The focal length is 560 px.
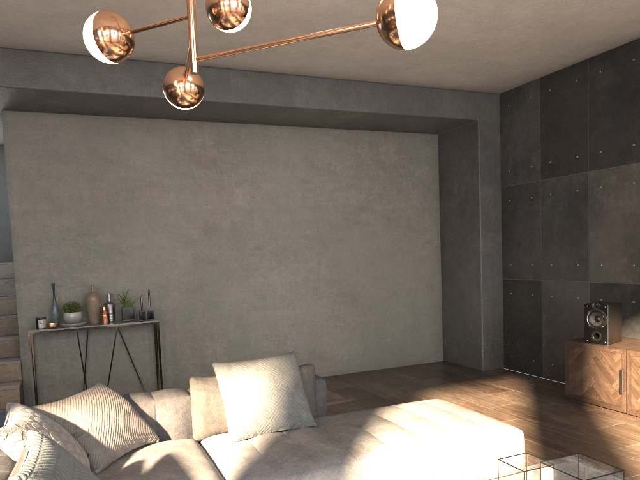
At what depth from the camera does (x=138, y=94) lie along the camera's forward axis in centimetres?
485

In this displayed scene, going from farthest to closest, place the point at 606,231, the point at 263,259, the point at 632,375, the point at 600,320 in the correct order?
the point at 263,259
the point at 606,231
the point at 600,320
the point at 632,375

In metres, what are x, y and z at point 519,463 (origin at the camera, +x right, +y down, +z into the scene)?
(0.81, 0.91, 2.23)

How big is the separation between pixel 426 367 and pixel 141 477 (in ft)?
14.7

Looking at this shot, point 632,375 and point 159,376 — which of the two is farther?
point 159,376

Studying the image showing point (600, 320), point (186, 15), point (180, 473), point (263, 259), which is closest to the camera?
point (186, 15)

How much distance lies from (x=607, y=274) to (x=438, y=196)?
2.31 m

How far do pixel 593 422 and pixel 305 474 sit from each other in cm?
272

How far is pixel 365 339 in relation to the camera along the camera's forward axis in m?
6.45

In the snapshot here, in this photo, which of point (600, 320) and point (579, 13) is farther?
point (600, 320)

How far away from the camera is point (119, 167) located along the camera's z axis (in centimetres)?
547

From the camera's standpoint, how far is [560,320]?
18.2ft

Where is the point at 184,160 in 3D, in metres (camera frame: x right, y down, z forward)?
(-1.35, -0.79, 5.72)

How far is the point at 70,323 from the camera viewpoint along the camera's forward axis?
4.95 m

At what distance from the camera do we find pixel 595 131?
5218 mm

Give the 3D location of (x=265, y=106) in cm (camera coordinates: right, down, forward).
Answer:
(-50, -122, 532)

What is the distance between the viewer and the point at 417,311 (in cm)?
674

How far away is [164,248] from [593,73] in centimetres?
432

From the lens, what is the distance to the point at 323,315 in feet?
20.5

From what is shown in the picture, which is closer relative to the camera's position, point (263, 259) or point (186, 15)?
point (186, 15)

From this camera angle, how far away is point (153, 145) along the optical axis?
560 centimetres

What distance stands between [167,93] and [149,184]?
3.07 m

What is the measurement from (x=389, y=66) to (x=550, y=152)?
72.7 inches
